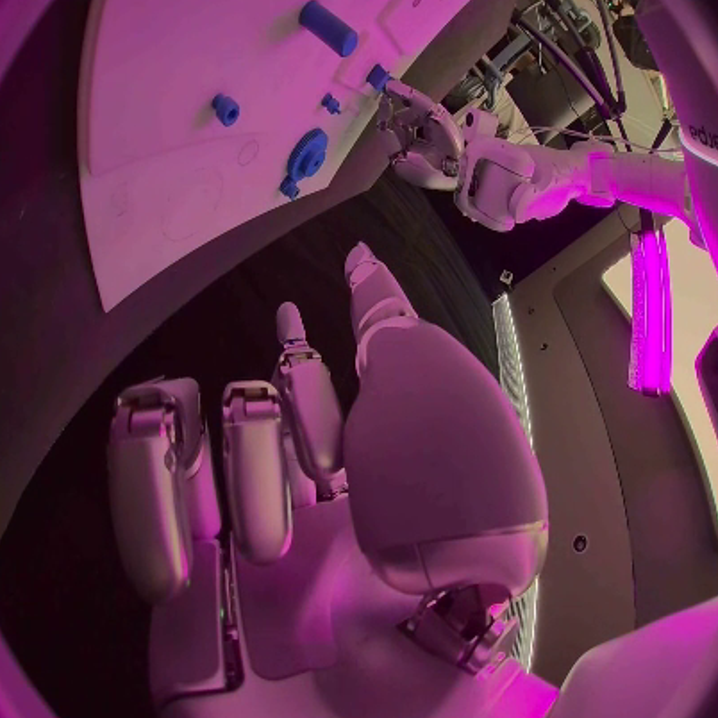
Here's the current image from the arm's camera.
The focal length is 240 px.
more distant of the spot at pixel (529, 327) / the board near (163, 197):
The spot at pixel (529, 327)
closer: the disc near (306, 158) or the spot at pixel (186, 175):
The spot at pixel (186, 175)
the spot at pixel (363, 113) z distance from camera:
28.3 cm
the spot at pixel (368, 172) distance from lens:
57.9 cm
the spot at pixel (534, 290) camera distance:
206.0 cm
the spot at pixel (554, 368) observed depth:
138.1 cm
